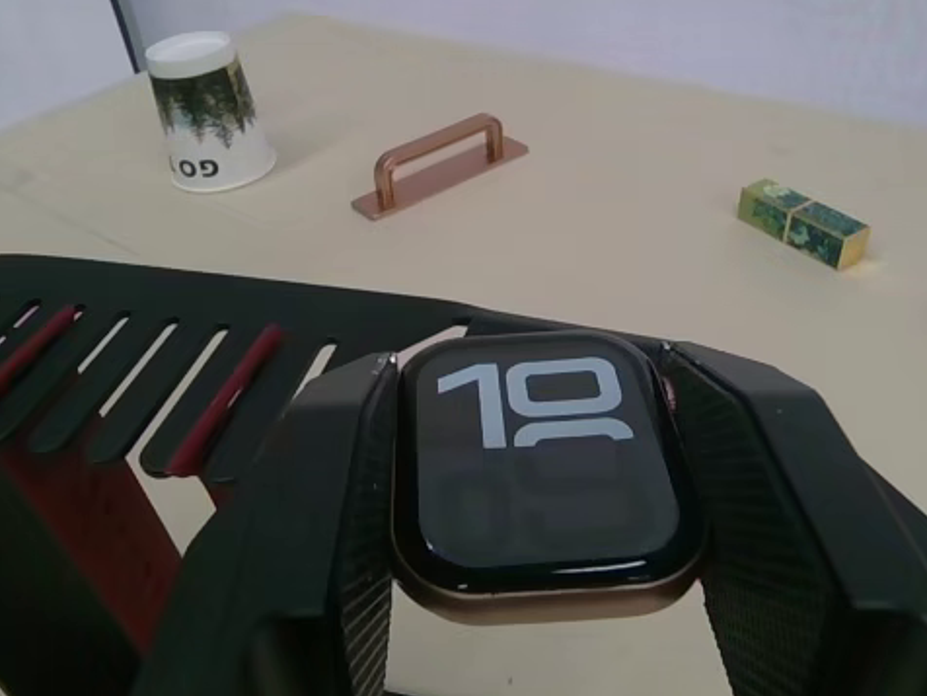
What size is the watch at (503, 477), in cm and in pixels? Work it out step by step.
Real size ≈ 3.2 cm
Edges: (393, 484), (685, 467)
Size in pixels = √((685 − 393)² + (484 − 467)²) = 292 px
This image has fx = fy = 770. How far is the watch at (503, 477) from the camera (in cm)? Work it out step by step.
Distance = focal length × real size ÷ size in pixels = 770 × 3.2 ÷ 292 = 8.4 cm
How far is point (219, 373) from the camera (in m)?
0.113
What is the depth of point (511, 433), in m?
0.088
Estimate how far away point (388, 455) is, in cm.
8.6
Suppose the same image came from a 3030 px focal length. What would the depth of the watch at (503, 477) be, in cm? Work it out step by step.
Distance = focal length × real size ÷ size in pixels = 3030 × 3.2 ÷ 292 = 33.2 cm
